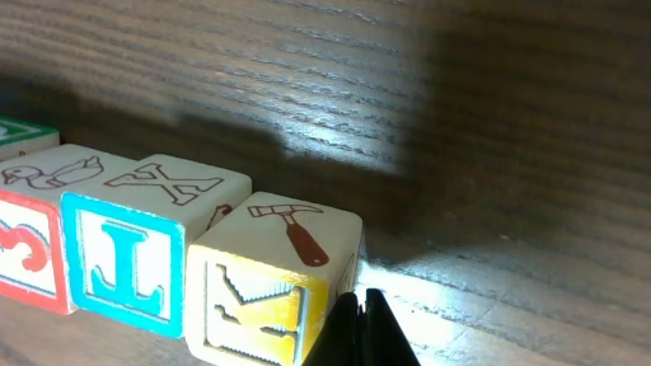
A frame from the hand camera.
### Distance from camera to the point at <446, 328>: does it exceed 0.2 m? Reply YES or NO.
NO

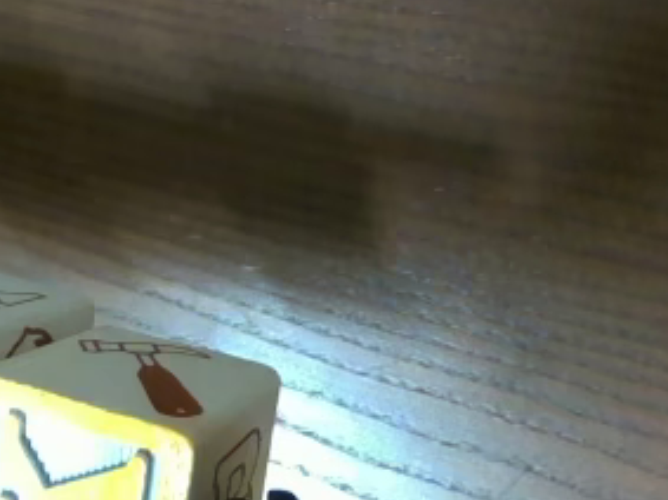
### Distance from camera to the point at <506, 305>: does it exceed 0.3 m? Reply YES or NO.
NO

